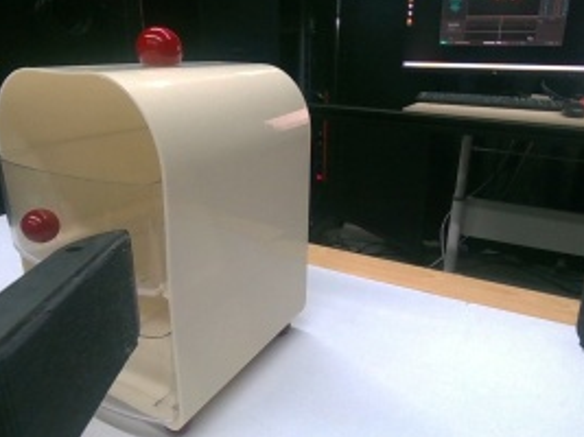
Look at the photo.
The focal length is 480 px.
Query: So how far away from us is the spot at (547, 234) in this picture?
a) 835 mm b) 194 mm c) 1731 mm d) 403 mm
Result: c
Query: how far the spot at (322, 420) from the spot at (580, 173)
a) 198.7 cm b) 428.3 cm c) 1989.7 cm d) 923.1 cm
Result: a
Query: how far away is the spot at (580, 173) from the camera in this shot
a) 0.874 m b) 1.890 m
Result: b
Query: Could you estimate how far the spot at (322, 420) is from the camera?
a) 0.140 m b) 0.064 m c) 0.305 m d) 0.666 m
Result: c
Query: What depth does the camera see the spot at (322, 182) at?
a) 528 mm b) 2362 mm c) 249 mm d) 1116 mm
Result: b
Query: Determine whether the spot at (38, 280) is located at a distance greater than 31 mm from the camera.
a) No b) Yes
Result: b
